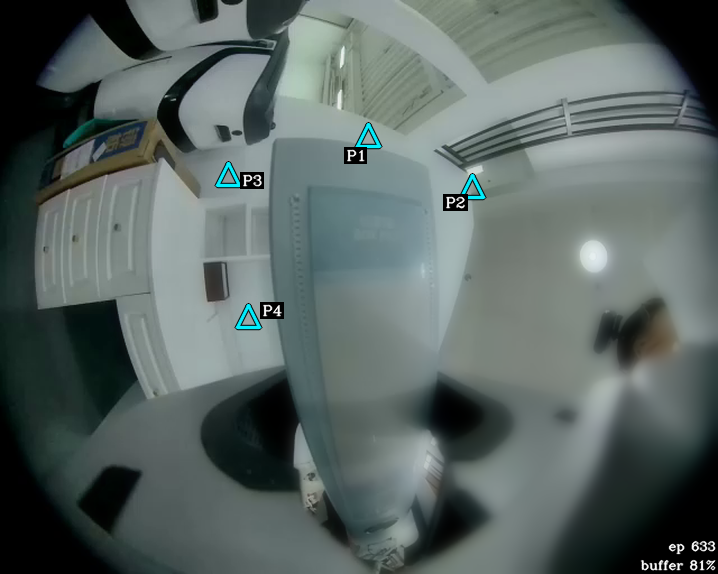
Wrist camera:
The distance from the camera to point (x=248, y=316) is 0.89 meters.
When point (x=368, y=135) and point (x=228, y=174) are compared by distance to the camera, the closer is point (x=228, y=174).
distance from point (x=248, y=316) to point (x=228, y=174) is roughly 0.86 meters
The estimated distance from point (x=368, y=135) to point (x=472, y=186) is 3.11 meters.
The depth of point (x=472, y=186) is 3.02 meters.
